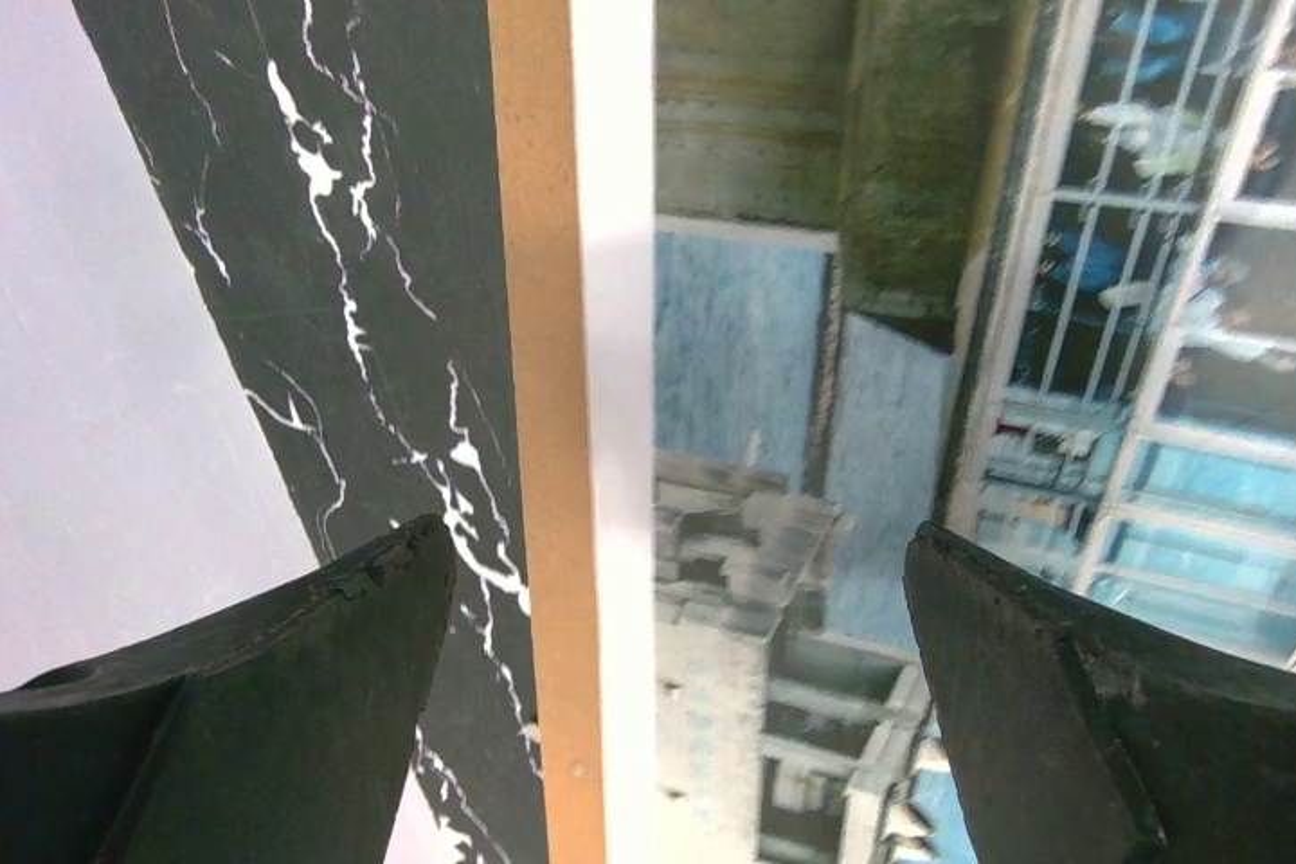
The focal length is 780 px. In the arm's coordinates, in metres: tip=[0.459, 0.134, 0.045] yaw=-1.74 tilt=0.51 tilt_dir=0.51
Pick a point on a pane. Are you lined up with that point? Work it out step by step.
Pane: at (1289, 503)
Going straight down, the gripper lands at: (708, 483)
Offset right in the image ≈ 0.101 m
Offset up in the image ≈ 0.018 m (measured in the arm's xy plane; from this camera angle, the point appears below the landing spot)
Image right, in the arm's axes = (cos(yaw), sin(yaw)) = (cos(-1.74), sin(-1.74)) = (-0.168, -0.986)
Image up, in the arm's axes = (-sin(yaw), cos(yaw)) = (0.986, -0.168)
Move = offset right × image right + offset up × image up = 0.101 × (-0.168, -0.986) + 0.018 × (0.986, -0.168) = (0.001, -0.103) m
Target = tip + move = (0.459, 0.134) + (0.001, -0.103) = (0.460, 0.031) m
Length of the move = √(0.001² + (-0.103)²) = 0.103 m
Lined up (within 0.02 m)? 0.103 ≥ 0.02, so no
